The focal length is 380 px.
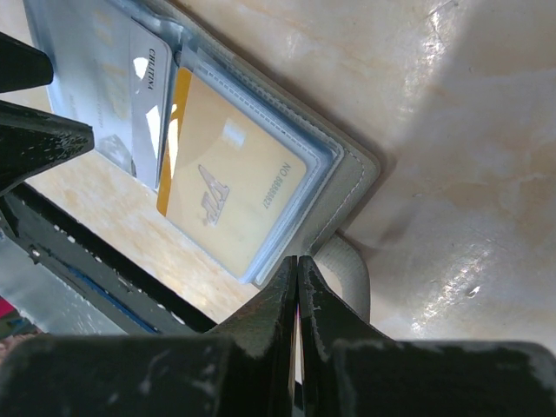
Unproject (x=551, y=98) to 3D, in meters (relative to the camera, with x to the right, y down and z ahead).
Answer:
(0.062, -0.025, 0.079)

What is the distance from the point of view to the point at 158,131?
0.16 meters

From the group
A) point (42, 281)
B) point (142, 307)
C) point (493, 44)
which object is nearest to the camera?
point (493, 44)

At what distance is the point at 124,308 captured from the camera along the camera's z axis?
0.38 meters

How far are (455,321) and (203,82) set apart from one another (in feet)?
0.40

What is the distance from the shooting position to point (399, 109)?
0.335ft

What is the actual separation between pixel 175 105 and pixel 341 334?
0.328 feet

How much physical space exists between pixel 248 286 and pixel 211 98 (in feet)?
0.39

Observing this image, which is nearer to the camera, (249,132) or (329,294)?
(329,294)

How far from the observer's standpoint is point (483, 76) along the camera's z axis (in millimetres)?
85

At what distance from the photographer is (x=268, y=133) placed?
0.12 metres

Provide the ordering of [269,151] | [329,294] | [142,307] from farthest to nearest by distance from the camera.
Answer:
[142,307] → [269,151] → [329,294]

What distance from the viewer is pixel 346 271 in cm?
14.0

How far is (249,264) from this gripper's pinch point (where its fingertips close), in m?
0.03

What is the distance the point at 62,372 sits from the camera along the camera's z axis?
0.03 m

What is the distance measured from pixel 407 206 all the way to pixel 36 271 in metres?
0.52

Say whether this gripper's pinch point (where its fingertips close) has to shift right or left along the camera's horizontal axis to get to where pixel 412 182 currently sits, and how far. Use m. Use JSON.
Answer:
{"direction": "right", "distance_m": 0.033}

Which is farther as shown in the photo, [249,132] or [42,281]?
[42,281]

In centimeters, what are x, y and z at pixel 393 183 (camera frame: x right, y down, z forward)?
(3.7, -0.8, 11.7)

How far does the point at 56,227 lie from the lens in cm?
35.4

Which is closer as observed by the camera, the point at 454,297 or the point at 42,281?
the point at 454,297

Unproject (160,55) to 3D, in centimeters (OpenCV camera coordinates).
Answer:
(-3.9, -5.2, 13.0)

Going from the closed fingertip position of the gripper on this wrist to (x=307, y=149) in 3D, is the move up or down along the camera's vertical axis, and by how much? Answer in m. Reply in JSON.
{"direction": "up", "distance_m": 0.039}

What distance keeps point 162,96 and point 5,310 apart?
120.52 inches

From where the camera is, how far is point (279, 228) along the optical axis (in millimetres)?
143

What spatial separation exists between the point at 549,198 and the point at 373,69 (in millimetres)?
57

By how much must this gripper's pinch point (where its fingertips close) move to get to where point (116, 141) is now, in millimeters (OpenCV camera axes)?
(-83, -53, 31)
